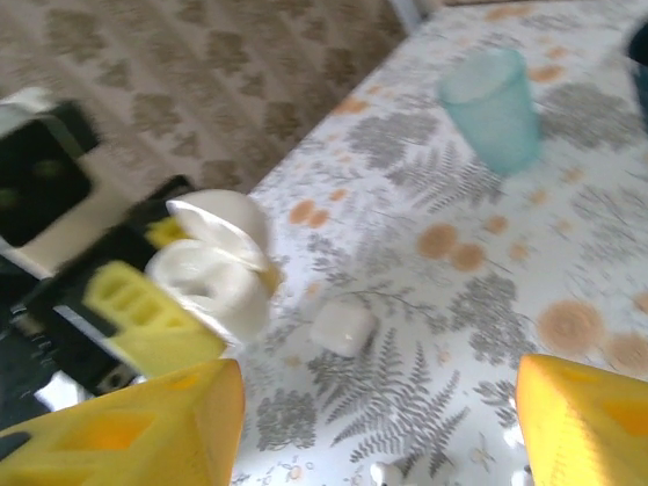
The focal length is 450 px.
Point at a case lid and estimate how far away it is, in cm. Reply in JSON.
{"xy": [225, 219], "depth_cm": 14.8}
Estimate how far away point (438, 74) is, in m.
0.631
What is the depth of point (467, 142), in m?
0.423
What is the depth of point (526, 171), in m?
0.426
